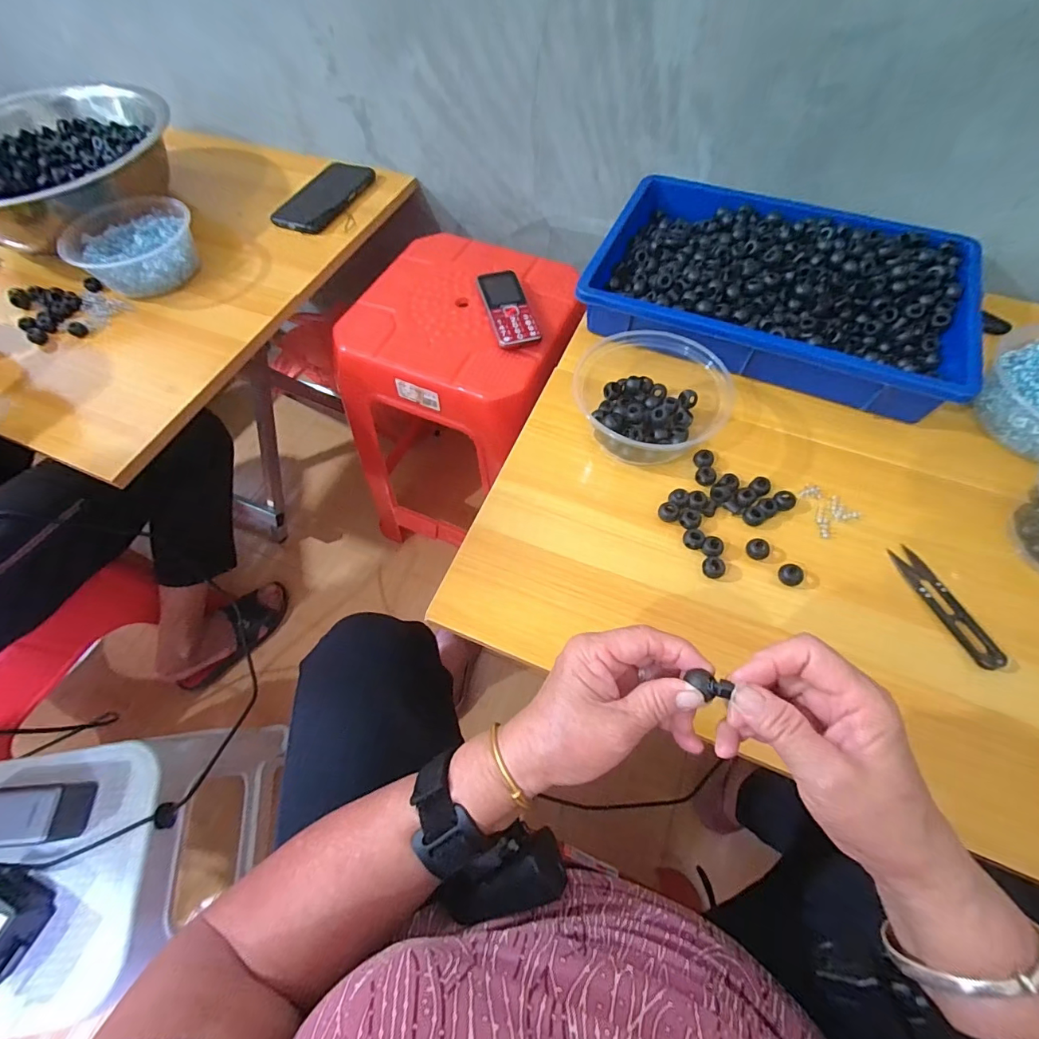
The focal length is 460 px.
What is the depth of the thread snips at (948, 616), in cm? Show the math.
Edge pixels: (895, 551), (997, 671)
Actual size across the line of sight ≈ 12.2 cm
Size in the image = √((997 − 895)² + (671 − 551)²) = 157 px
Distance from the camera = focal length × actual size / size in the image = 460 × 12.2 / 157 = 35.7 cm
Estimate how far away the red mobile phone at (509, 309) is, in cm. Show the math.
Edge pixels: (496, 272), (522, 346)
Actual size across the line of sight ≈ 9.7 cm
Size in the image = √((522 − 496)² + (346 − 272)²) = 78 px
Distance from the camera = focal length × actual size / size in the image = 460 × 9.7 / 78 = 57.2 cm
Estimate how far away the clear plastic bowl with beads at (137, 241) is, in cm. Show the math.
Edge pixels: (57, 247), (196, 247)
Actual size across the line of sight ≈ 17.3 cm
Size in the image = 196 − 57 = 139 px
Distance from the camera = focal length × actual size / size in the image = 460 × 17.3 / 139 = 57.3 cm
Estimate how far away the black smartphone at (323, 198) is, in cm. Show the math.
Edge pixels: (289, 230), (364, 166)
Actual size across the line of sight ≈ 14.0 cm
Size in the image = √((364 − 289)² + (230 − 166)²) = 99 px
Distance from the camera = focal length × actual size / size in the image = 460 × 14.0 / 99 = 65.1 cm
